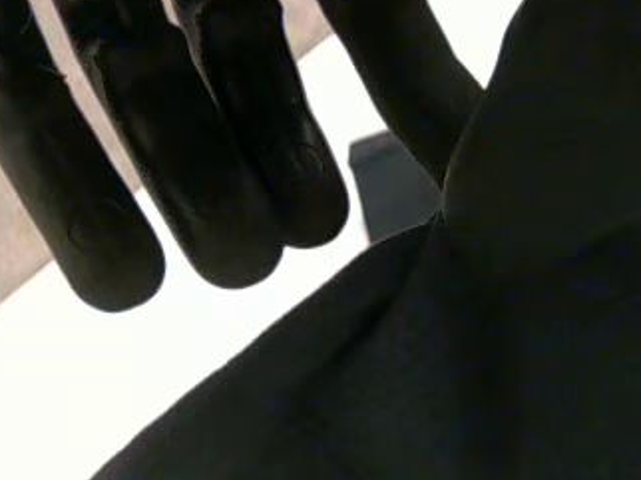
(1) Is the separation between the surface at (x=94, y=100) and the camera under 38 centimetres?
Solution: no
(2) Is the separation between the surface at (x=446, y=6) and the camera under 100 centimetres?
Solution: yes
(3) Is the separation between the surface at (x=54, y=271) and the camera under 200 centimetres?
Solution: yes
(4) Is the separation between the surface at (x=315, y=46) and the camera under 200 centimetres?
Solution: yes
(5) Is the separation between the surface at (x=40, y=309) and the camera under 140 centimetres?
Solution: yes
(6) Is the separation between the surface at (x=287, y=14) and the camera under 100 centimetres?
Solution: yes
